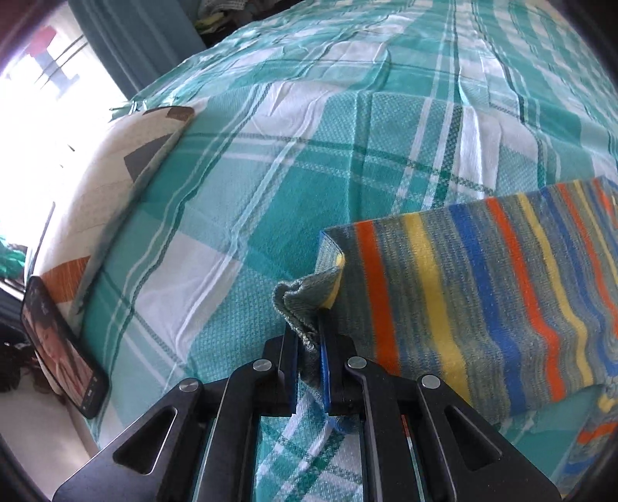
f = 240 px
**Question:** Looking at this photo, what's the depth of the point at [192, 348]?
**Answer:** 0.126 m

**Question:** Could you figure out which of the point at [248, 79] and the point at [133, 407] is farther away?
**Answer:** the point at [248, 79]

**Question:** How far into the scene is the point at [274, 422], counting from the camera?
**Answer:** 0.098 m

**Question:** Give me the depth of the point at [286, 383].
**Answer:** 0.069 m

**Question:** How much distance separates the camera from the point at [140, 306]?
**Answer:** 0.151 m

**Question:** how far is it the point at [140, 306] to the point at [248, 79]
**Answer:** 0.291 m

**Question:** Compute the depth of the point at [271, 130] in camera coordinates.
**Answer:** 0.173 m

